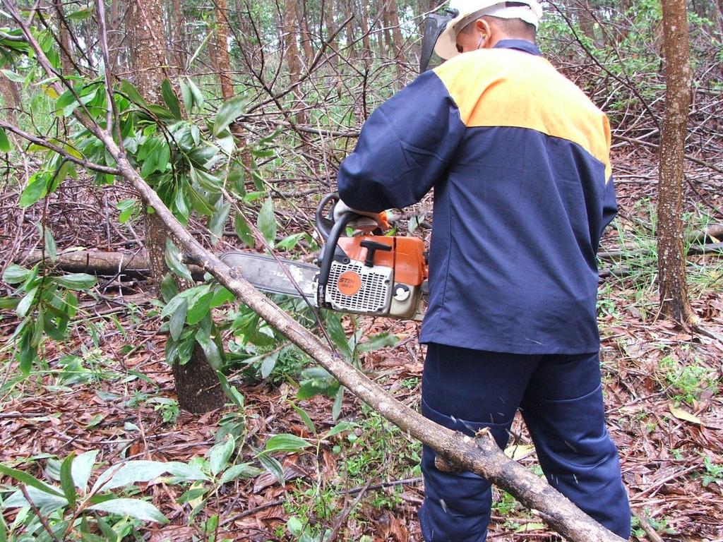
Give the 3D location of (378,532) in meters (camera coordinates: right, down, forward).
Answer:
(0.07, 1.05, 2.24)

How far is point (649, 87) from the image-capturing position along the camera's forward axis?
6805 millimetres

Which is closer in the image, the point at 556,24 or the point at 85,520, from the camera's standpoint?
the point at 85,520

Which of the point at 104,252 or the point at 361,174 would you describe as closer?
the point at 361,174

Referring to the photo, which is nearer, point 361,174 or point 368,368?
point 361,174

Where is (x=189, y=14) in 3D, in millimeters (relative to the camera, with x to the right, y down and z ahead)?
(-3428, -5117, 11164)

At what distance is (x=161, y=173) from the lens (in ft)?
7.72

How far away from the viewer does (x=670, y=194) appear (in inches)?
139

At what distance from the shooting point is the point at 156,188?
234 centimetres

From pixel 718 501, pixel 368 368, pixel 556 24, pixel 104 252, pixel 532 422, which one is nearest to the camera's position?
pixel 532 422

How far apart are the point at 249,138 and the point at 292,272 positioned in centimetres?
217

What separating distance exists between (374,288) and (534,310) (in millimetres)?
527

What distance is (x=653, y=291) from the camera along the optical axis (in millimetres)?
4047

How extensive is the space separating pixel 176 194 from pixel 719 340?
3.23m

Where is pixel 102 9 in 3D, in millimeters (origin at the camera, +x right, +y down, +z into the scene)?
(-838, -847, 1813)

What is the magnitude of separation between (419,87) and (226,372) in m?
2.14

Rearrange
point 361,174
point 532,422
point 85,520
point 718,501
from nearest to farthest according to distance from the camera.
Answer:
point 85,520, point 361,174, point 532,422, point 718,501

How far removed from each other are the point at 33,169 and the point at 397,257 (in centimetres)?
482

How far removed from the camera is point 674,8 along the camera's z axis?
11.0ft

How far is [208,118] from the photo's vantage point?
8.13 ft

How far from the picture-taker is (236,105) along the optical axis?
207cm

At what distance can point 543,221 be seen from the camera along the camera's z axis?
1.63 metres

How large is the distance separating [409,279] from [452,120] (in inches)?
21.6
